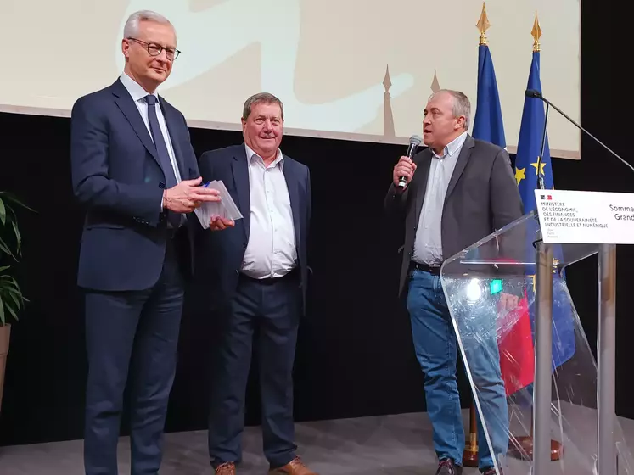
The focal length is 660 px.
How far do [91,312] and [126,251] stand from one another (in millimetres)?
226

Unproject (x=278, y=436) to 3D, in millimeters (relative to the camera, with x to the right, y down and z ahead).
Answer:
(-159, 827, 2756)

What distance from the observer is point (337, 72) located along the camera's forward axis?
135 inches

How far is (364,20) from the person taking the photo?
137 inches

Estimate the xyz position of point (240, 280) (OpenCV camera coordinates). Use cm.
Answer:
(-31, 18, 272)

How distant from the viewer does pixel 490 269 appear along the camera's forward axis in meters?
1.86

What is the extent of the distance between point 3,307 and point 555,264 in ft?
7.65

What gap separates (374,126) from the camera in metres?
3.51

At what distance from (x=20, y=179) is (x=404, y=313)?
224cm

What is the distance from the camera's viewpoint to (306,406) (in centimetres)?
378

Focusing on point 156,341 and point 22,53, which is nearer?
point 156,341

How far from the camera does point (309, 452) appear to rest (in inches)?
126

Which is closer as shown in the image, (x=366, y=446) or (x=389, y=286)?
(x=366, y=446)

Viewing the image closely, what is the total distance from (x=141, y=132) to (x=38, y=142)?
129cm

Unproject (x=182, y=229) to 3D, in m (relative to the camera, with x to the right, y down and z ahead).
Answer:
(-0.48, -0.03, 2.38)

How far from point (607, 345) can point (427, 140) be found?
53.6 inches

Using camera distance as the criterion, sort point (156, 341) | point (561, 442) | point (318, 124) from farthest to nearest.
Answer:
point (318, 124) > point (156, 341) > point (561, 442)

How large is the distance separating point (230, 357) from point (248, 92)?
1313 mm

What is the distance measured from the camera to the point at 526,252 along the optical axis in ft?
6.05

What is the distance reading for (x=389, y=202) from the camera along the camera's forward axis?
2869 millimetres

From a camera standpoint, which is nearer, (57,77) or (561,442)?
(561,442)

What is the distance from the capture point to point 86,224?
2.16m

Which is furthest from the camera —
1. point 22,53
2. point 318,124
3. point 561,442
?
point 318,124
